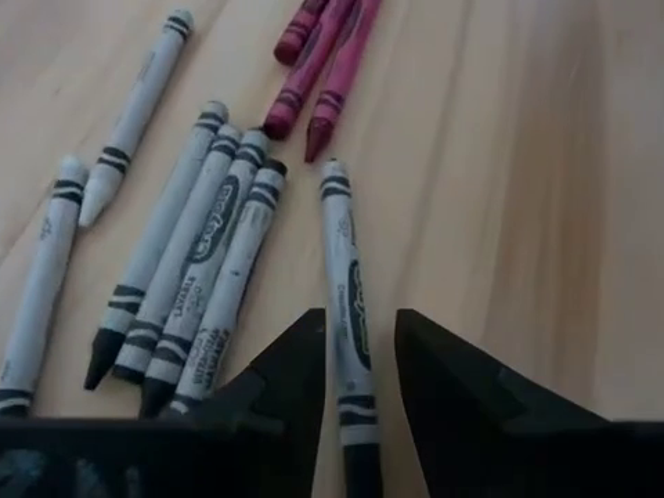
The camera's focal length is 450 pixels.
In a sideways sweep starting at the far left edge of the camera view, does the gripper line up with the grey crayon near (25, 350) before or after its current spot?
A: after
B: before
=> B
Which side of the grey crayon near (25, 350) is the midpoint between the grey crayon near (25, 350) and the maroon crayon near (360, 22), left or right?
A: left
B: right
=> B
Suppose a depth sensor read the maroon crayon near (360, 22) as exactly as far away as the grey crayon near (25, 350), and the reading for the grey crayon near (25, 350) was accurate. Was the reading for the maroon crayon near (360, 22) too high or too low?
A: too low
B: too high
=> A
